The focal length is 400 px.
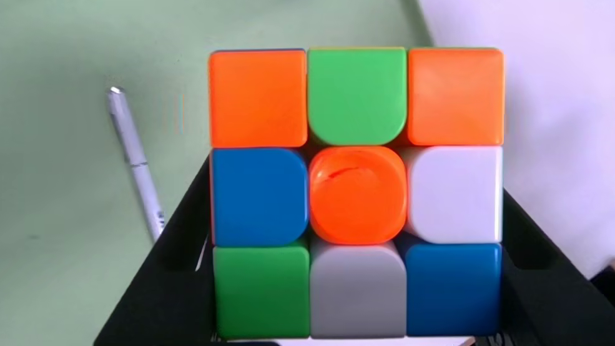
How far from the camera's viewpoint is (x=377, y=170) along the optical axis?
0.235 feet

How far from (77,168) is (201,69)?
97 mm

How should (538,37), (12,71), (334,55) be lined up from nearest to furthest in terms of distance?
(334,55) < (12,71) < (538,37)

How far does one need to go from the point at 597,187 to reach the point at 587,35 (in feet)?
0.465

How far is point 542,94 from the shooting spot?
35.4 cm

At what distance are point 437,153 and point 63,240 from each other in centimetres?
24.1

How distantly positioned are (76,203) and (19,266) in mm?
47

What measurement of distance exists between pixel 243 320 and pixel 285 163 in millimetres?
30

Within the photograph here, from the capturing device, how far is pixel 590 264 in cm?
38.8

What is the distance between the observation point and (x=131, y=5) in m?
0.239

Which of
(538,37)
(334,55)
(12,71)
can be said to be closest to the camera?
(334,55)

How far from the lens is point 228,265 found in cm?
7.4

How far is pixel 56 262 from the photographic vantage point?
23.8cm

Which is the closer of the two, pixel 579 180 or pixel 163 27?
pixel 163 27

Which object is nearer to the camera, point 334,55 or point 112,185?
point 334,55

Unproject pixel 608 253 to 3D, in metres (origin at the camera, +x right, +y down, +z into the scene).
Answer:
(0.291, 0.077, 0.395)

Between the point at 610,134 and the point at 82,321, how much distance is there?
46.6 cm

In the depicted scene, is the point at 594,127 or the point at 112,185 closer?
the point at 112,185

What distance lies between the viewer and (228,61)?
69 millimetres

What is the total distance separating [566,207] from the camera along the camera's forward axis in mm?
373

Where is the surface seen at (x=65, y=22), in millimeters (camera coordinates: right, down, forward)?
(-142, -89, 229)

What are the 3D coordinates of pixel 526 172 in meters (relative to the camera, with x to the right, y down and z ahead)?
(0.190, -0.001, 0.354)

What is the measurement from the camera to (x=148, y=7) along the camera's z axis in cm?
24.3
